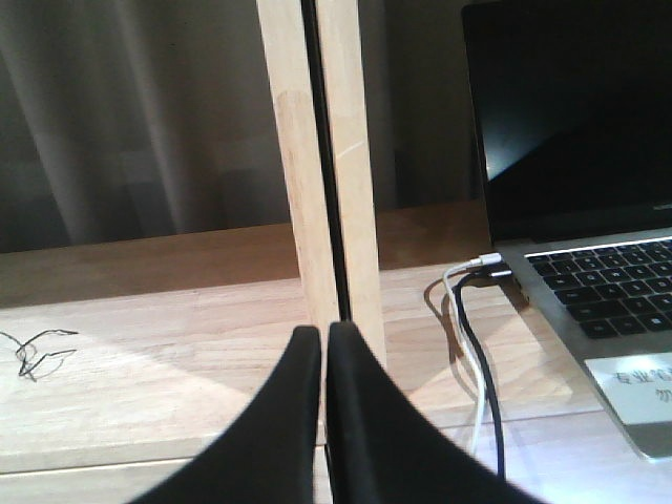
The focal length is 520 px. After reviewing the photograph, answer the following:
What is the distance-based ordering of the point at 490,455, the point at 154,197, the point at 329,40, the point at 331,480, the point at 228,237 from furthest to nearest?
1. the point at 154,197
2. the point at 228,237
3. the point at 490,455
4. the point at 331,480
5. the point at 329,40

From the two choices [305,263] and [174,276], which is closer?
[305,263]

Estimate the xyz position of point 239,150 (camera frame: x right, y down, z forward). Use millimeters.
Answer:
(-104, -100, 650)

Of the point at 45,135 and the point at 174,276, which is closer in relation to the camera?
the point at 174,276

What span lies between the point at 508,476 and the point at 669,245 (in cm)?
23.4

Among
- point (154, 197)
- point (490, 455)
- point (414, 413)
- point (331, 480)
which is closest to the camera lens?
point (414, 413)

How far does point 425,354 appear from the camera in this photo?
0.366 metres

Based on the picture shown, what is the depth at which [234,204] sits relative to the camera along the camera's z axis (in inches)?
26.72

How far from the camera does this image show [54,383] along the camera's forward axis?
380 millimetres

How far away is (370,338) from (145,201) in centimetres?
46.3

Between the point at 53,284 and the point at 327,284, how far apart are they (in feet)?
1.188

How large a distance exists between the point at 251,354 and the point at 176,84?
35.9 cm

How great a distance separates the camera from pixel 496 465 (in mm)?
336

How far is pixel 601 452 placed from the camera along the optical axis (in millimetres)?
344

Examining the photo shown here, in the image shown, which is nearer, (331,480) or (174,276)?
(331,480)

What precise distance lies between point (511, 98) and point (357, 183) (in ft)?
0.887

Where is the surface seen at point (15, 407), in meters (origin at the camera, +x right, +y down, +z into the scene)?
(-0.212, 0.122, 0.361)

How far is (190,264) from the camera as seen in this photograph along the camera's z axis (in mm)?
524

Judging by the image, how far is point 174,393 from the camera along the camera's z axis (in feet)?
1.174

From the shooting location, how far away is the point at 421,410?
0.325 m

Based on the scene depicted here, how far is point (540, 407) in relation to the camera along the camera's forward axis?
0.324 m

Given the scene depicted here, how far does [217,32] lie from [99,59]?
138mm

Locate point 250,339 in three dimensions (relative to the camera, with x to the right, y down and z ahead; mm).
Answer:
(-56, 84, 401)
